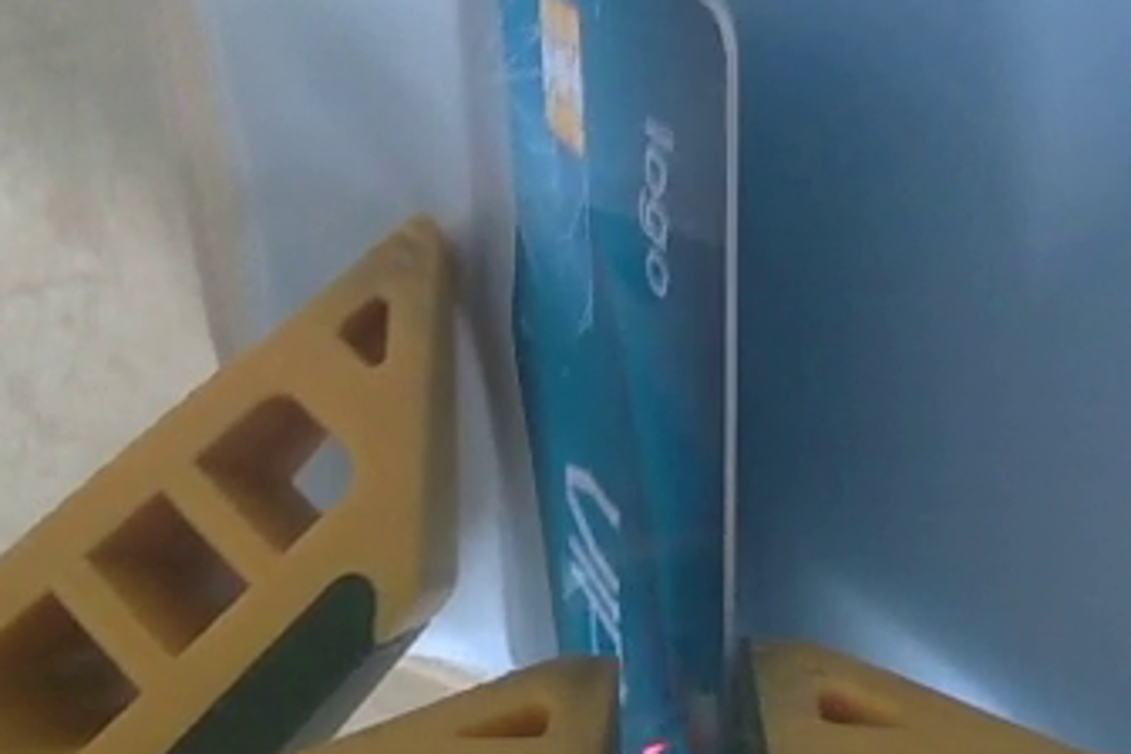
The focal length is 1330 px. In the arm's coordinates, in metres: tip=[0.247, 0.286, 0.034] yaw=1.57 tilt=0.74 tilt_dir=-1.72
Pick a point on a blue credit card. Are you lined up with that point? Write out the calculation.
Blue credit card: pixel (621, 304)
Where the gripper would land if it went straight down: (863, 577)
Gap right in the image ≈ -0.018 m
Gap up in the image ≈ 0.023 m
Image right, in the arm's axes = (cos(yaw), sin(yaw)) = (cos(1.57), sin(1.57)) = (0.001, 1.000)
Image up, in the arm's axes = (-sin(yaw), cos(yaw)) = (-1.000, 0.001)
Move = gap right * image right + gap up * image up = -0.018 * (0.001, 1.000) + 0.023 * (-1.000, 0.001) = (-0.023, -0.018) m
Target = tip + move = (0.247, 0.286) + (-0.023, -0.018) = (0.224, 0.268) m
Distance to move = sqrt((-0.023)^2 + (-0.018)^2) = 0.029 m
Lined up (within 0.02 m)? 0.029 >= 0.02, so no
